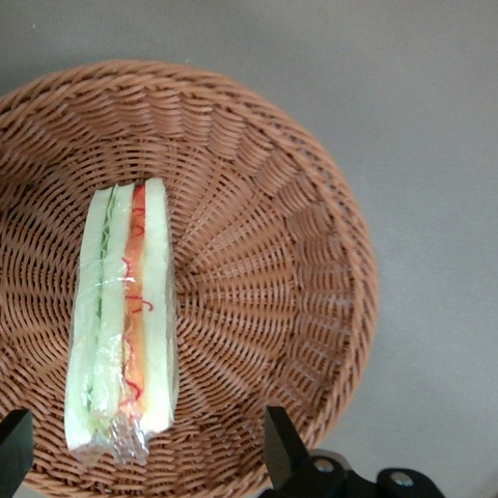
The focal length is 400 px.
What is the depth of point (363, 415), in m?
0.324
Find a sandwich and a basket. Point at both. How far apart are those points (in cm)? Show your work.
Sandwich: pixel (125, 311), depth: about 20.4 cm
Basket: pixel (285, 270), depth: about 28.5 cm
Offset across the image: about 9.9 cm
Depth offset = 28.5 - 20.4 = 8.1 cm
Straight-line distance = sqrt(offset across the image^2 + depth offset^2) = sqrt(9.9^2 + 8.1^2) = 12.8 cm
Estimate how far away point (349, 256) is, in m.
0.238
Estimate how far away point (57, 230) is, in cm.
27.6
